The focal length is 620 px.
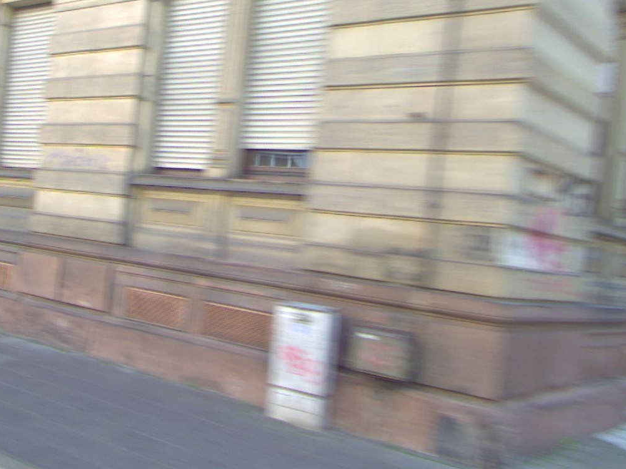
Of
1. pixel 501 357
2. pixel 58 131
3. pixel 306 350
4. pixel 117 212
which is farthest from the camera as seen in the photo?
pixel 58 131

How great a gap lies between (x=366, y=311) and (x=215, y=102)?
2.56 m

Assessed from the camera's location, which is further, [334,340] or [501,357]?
[334,340]

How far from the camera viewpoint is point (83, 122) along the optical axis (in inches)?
267

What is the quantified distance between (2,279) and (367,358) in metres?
4.96

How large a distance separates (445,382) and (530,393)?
0.74 m

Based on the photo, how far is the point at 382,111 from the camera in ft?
17.2

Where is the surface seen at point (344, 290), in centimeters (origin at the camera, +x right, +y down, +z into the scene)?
(25, 44, 513)

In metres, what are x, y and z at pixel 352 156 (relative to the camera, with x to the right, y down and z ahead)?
(0.32, -0.64, 5.33)

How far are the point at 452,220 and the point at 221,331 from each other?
234cm

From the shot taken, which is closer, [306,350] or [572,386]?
[306,350]

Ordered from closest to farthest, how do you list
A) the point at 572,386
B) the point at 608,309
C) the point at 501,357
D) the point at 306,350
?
the point at 501,357 → the point at 306,350 → the point at 572,386 → the point at 608,309

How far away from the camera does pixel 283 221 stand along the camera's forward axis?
5664mm

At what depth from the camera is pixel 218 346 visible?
566 cm

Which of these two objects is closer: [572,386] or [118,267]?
[572,386]

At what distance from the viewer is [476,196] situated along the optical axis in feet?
15.8

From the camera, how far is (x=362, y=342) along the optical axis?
190 inches

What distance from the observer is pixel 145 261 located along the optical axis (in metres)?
6.09

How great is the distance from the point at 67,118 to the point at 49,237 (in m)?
1.36

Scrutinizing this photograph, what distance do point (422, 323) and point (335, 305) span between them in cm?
72

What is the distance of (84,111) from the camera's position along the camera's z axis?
22.3 ft

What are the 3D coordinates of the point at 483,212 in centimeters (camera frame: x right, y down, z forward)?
(124, -16, 481)

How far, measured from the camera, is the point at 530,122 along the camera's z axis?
492 centimetres
